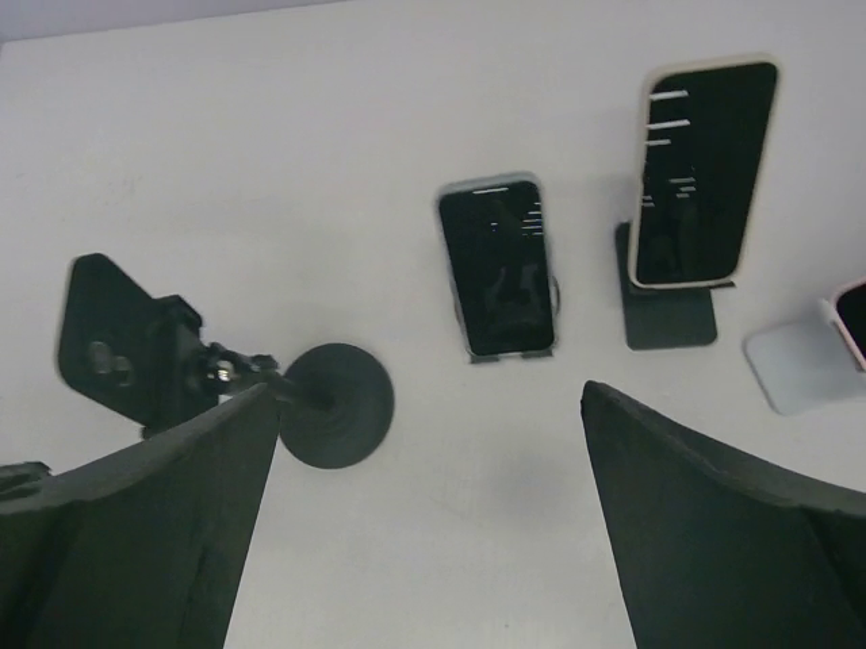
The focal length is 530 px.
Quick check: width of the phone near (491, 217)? 7.1 centimeters
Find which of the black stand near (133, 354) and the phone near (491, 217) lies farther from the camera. The phone.
